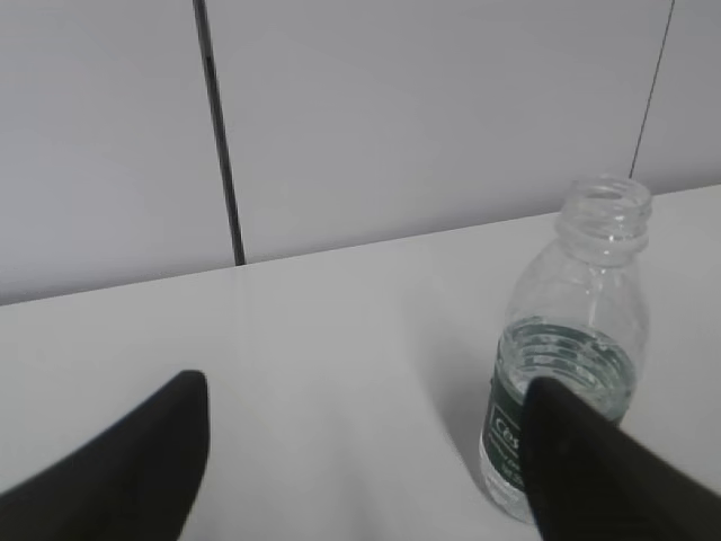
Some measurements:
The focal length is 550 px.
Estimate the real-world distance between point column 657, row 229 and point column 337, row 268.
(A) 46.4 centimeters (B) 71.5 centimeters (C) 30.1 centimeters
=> C
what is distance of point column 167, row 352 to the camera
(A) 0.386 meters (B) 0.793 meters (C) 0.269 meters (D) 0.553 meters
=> A
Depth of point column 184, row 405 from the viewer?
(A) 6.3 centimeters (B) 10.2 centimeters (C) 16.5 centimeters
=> B
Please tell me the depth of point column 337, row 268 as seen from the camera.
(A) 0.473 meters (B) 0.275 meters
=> A
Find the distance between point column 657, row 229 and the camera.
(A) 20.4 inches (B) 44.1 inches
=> A
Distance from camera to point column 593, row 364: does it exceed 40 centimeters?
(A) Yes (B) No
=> B
